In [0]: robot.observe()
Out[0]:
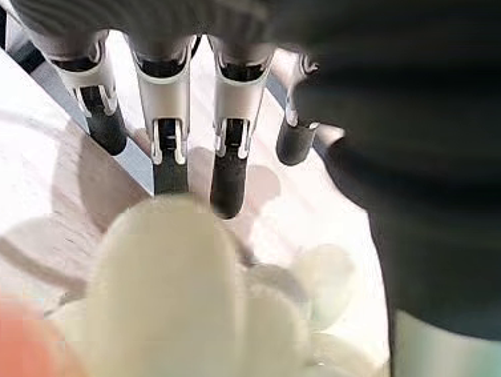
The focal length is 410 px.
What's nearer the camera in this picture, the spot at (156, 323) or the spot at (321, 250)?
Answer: The spot at (156, 323)
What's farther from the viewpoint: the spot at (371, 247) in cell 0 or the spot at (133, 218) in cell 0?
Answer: The spot at (371, 247) in cell 0
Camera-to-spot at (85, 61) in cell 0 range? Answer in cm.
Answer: 11.4 cm
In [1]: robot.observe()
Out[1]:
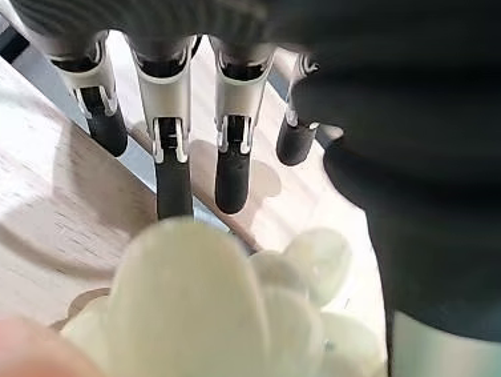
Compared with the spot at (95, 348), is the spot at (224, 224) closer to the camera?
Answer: No
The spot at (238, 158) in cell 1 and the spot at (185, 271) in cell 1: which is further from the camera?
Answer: The spot at (238, 158) in cell 1
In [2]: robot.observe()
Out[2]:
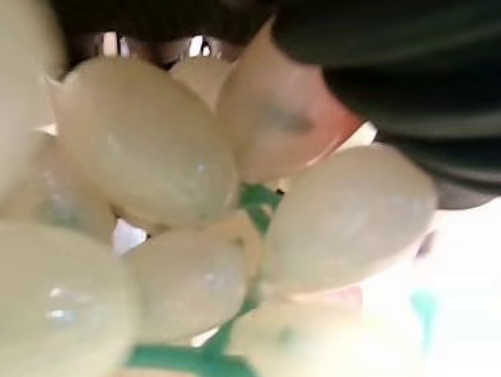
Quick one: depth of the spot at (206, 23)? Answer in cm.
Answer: 8.2 cm
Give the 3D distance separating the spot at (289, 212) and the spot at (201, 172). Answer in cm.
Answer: 1.9 cm
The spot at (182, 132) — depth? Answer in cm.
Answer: 7.7 cm
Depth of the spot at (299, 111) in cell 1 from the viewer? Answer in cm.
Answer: 6.7 cm
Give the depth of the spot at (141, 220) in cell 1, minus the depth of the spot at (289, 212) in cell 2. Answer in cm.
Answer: 6.8 cm
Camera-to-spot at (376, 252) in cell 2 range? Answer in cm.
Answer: 7.9 cm
